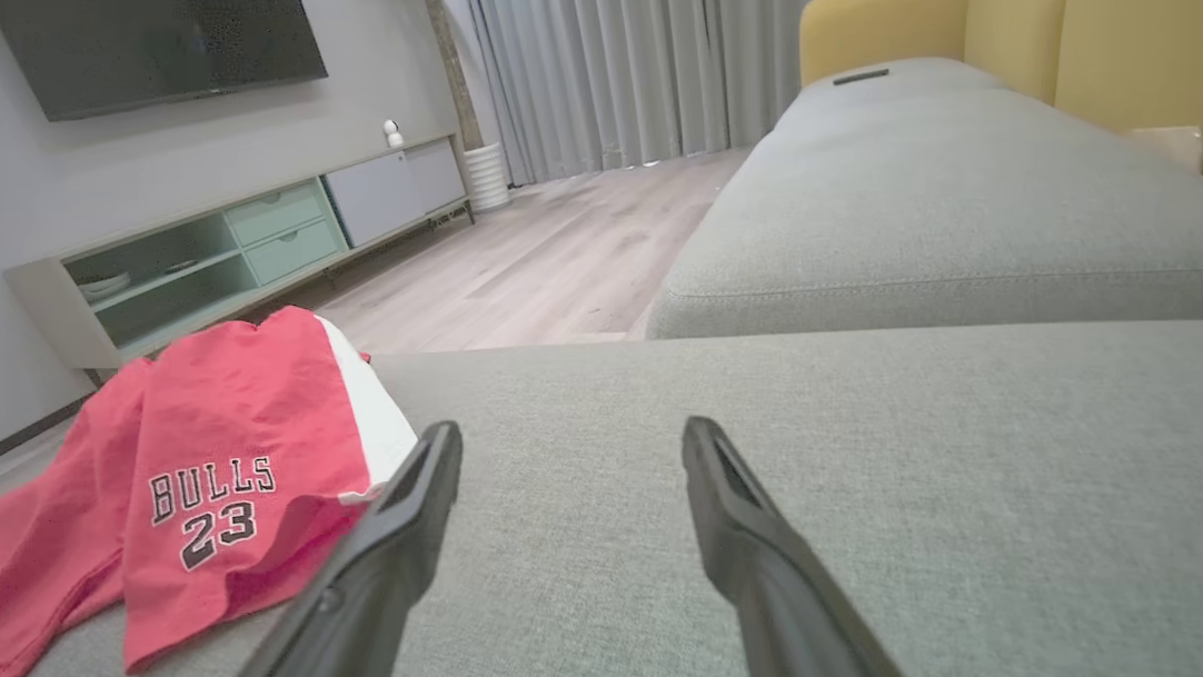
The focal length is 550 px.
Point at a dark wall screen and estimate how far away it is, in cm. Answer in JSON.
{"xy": [140, 21], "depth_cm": 186.7}
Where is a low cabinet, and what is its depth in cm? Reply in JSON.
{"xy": [239, 254], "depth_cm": 198.9}
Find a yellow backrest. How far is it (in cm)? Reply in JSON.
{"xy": [1073, 25], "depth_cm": 100.1}
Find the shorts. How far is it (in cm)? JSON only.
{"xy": [219, 425], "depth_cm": 30.6}
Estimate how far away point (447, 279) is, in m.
2.209
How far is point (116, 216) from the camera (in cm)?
192.8
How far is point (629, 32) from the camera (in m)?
3.314
